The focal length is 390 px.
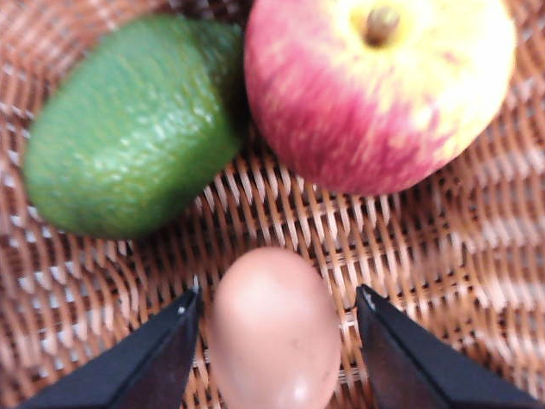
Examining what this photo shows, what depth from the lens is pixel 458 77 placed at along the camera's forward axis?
84 millimetres

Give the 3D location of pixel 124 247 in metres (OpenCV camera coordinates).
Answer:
(-0.059, 0.017, 0.158)

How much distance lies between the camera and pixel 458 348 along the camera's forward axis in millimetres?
149

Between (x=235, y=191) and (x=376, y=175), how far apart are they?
0.07m

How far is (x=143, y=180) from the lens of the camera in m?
0.11

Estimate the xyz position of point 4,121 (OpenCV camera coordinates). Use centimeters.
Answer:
(-9.0, -2.8, 13.5)

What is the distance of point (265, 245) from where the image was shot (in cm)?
15.6

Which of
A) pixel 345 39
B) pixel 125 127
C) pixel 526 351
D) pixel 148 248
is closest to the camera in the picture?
pixel 345 39

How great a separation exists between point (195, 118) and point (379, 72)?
0.173 feet

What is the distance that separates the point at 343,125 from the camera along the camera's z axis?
88 millimetres

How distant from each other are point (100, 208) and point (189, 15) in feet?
0.25

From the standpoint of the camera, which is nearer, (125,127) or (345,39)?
(345,39)

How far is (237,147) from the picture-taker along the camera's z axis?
5.29 inches

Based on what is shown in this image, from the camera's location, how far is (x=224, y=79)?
11.6 centimetres

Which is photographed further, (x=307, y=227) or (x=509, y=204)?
(x=307, y=227)

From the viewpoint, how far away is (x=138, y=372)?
0.261 ft

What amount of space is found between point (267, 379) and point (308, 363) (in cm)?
1.3

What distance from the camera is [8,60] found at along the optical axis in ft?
0.45

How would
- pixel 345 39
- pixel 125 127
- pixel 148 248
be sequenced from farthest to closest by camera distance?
pixel 148 248
pixel 125 127
pixel 345 39

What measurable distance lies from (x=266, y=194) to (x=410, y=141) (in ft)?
0.25

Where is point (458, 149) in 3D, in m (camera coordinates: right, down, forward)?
(0.047, -0.014, 0.098)

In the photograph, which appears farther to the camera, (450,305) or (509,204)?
(450,305)
